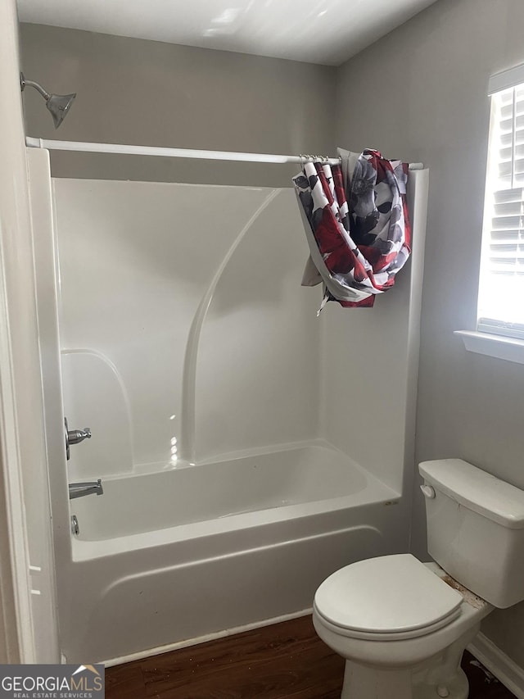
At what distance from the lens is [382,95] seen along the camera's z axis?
2.36 m

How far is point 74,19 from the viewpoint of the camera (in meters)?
2.22

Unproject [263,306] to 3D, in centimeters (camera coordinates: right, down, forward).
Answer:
(1, -22, 270)

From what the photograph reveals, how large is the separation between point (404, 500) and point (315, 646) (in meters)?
0.68

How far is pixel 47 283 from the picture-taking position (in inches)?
68.4

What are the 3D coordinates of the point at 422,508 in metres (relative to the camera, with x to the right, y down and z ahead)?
(0.68, 0.68, 2.26)

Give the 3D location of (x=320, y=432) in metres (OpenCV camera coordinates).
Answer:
(0.32, 0.45, 2.90)

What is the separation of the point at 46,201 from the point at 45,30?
43.3 inches

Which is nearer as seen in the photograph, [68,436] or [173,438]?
[68,436]

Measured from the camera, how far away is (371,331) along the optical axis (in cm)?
239

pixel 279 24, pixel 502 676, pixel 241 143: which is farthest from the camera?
pixel 241 143

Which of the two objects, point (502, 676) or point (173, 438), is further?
point (173, 438)

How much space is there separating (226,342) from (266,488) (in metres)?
0.79

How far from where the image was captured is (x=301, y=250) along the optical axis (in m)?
2.71

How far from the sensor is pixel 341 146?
275 centimetres

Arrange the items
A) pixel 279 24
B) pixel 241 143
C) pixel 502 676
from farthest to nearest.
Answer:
pixel 241 143
pixel 279 24
pixel 502 676

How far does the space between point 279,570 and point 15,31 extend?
2.03 m

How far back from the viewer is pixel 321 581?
7.11 feet

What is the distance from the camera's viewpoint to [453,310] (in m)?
2.01

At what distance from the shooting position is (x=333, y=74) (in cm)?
276

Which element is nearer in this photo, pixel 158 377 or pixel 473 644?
pixel 473 644

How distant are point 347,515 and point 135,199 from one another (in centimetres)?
164

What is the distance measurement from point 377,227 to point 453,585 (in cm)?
128
